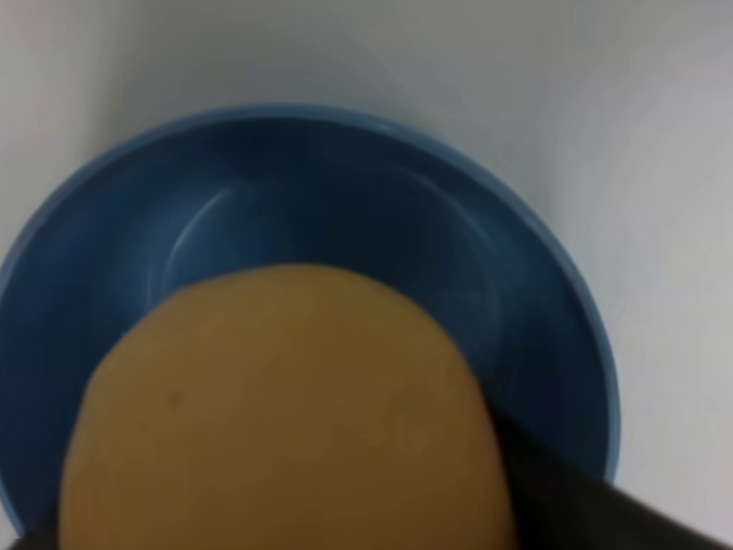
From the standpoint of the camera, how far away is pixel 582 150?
0.633ft

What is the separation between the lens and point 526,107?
7.62 inches

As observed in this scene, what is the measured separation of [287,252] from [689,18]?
0.376 feet

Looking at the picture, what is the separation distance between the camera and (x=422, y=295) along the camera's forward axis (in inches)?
8.17

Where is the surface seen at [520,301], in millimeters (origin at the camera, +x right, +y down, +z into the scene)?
(39, 7, 198)

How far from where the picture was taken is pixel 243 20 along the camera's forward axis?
0.205 m

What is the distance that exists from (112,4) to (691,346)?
177 millimetres

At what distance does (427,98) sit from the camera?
0.650ft

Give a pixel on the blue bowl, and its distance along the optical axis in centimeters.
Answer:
(546, 338), 19.6 centimeters

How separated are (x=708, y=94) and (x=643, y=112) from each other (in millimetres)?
15

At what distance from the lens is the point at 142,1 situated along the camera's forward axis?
0.688ft

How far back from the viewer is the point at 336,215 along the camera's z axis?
8.07 inches

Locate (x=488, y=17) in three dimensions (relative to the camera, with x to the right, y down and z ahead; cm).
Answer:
(3.0, -6.3, 19.2)

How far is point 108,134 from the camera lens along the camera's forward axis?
218 mm

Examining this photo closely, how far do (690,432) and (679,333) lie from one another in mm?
27
